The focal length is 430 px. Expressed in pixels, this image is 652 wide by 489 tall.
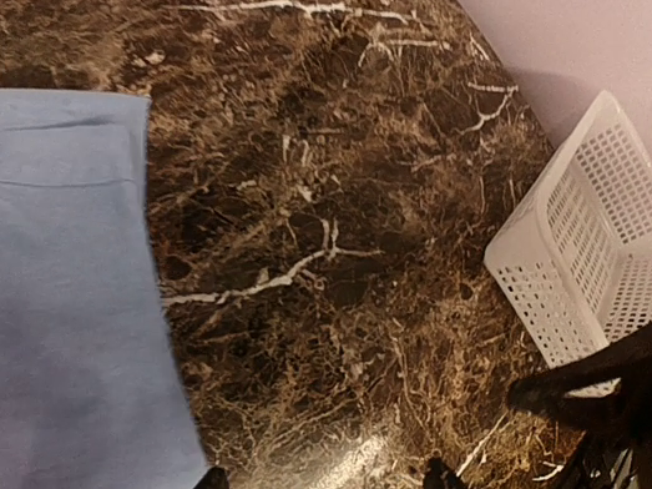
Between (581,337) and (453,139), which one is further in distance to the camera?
(453,139)

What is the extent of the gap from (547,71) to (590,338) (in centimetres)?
42.4

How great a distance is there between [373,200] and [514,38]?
417 mm

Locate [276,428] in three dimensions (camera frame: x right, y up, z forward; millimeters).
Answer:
(-33, -122, 265)

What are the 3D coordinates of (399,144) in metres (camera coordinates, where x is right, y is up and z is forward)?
(0.068, 0.093, 0.387)

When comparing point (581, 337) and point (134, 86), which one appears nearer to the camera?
point (134, 86)

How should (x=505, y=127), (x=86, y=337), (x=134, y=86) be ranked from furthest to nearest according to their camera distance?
(x=505, y=127) → (x=134, y=86) → (x=86, y=337)

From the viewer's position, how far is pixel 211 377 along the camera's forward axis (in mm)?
257

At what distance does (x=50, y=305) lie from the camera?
22.2 cm

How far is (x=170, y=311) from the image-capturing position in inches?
10.12

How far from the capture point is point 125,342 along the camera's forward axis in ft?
0.782

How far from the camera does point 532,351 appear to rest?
394 mm

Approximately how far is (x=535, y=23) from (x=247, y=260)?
0.551 m

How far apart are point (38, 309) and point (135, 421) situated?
0.297 feet

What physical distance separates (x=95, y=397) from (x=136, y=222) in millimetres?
115

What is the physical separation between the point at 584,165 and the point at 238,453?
0.552 m

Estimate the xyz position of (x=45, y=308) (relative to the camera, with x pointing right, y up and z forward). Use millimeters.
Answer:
(-171, -38, 220)

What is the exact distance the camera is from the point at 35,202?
0.764ft

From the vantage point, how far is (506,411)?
0.358 meters

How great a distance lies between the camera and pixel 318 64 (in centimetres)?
37.2

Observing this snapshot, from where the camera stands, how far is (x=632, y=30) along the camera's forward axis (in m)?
0.423

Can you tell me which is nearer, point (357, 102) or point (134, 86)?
point (134, 86)

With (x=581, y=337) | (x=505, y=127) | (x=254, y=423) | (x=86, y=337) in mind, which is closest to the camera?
(x=86, y=337)
